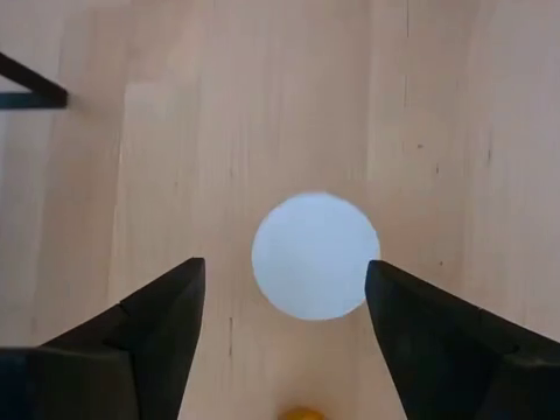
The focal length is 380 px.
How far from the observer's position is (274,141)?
207mm

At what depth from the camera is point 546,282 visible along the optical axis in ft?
0.607

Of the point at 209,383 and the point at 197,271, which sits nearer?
the point at 197,271

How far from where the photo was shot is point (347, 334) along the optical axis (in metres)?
0.193

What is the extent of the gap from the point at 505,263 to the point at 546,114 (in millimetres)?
75

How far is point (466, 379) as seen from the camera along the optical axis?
6.7cm

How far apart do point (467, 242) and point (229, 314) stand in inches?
4.95

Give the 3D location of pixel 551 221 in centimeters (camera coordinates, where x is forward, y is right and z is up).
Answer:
(18.7, 12.8, -0.5)

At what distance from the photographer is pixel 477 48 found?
0.199 metres

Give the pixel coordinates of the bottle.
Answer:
(303, 414)

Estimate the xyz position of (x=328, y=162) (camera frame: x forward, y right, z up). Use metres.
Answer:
(0.202, 0.025, 0.025)

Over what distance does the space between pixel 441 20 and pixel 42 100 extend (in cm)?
23.6

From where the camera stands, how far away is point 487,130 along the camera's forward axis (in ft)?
0.638

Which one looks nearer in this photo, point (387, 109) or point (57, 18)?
point (387, 109)

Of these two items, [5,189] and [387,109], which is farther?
[5,189]

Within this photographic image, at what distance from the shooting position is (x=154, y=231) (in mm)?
210

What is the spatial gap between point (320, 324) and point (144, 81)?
0.171m

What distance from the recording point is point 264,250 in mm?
135
